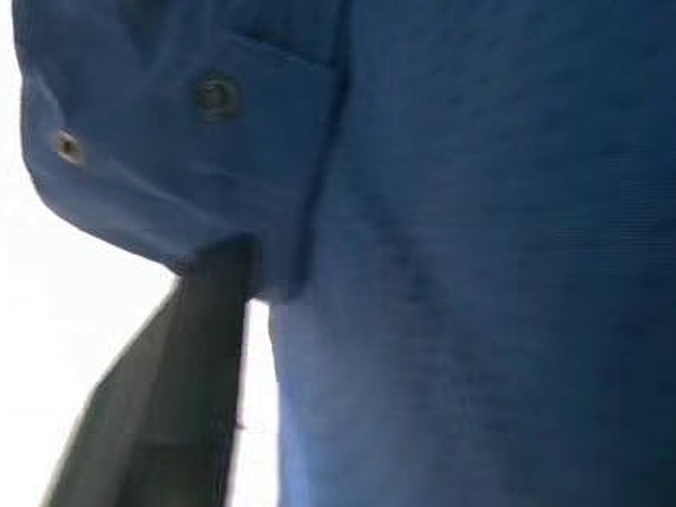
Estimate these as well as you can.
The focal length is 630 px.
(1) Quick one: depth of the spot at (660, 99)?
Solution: 7.7 centimetres
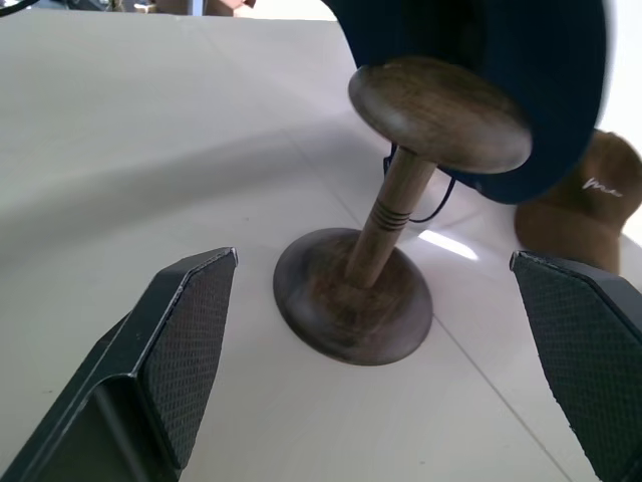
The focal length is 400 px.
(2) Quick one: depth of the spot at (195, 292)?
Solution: 7.5 centimetres
